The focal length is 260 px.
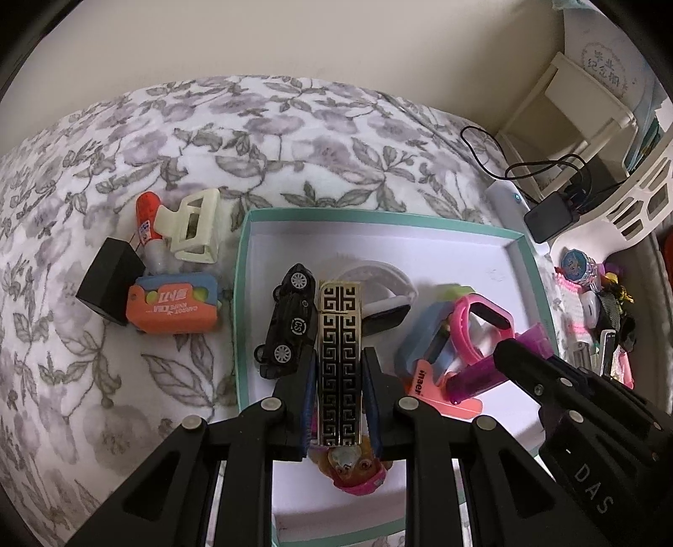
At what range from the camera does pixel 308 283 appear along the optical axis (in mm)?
154

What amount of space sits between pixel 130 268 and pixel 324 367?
0.151m

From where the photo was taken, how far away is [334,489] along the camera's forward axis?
0.138m

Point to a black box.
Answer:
[109,282]

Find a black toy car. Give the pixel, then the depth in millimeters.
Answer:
(290, 320), 144 millimeters

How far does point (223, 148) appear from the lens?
21.7cm

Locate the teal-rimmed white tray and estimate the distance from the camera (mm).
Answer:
[379,215], 194 mm

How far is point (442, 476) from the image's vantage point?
0.047m

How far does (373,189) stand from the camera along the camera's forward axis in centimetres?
23.0

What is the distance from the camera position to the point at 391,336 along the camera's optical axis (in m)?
0.186

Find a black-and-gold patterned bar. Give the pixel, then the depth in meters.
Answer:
[339,337], 0.116 meters

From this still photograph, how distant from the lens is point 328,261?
0.197m

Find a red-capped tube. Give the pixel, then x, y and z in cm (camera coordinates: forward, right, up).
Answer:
[147, 227], at (15.6, -14.4, 4.7)

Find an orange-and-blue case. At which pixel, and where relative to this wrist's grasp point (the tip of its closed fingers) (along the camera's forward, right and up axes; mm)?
(175, 307), offset (11, -101, 23)

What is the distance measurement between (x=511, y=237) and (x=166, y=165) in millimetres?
379

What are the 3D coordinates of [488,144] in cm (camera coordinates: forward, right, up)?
(36.8, 29.0, 27.2)

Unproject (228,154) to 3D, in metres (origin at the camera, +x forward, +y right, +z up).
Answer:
(0.215, -0.106, 0.133)

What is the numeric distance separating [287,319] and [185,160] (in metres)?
0.200

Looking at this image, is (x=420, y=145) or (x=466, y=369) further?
(x=420, y=145)

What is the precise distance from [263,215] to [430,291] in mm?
147

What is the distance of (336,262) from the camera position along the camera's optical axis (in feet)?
0.650

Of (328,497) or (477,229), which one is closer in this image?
(328,497)

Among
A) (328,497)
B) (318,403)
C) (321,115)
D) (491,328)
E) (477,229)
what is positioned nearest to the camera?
(318,403)
